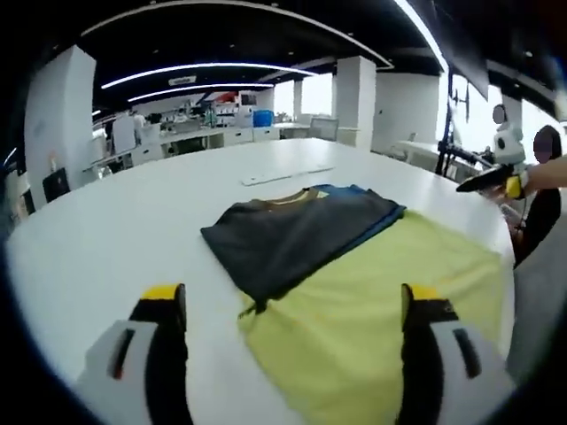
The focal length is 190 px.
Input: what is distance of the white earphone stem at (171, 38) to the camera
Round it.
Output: I can't tell, because I don't see any white earphone stem.
Input: How much is the distance from point (308, 306) to point (190, 299)? No need to be exact.
Output: approx 119 millimeters
